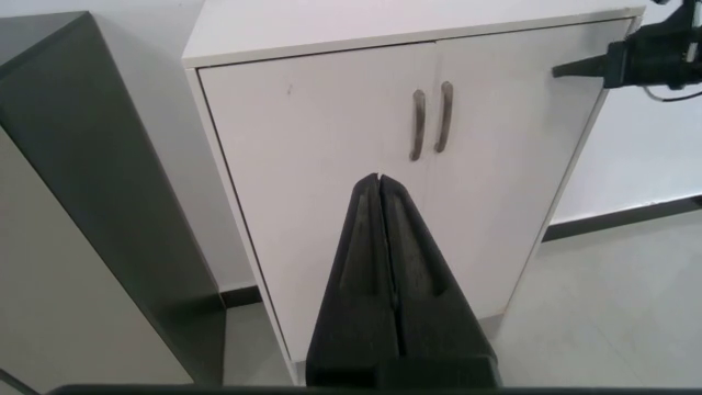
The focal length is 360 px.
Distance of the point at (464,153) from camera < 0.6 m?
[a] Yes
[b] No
[a]

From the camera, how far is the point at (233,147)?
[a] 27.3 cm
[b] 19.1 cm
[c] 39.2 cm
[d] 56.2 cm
[c]

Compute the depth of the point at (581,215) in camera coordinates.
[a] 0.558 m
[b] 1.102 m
[b]

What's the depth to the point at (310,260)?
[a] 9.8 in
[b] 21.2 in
[b]

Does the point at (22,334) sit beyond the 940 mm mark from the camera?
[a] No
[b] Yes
[a]

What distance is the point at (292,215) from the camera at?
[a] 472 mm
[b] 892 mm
[a]

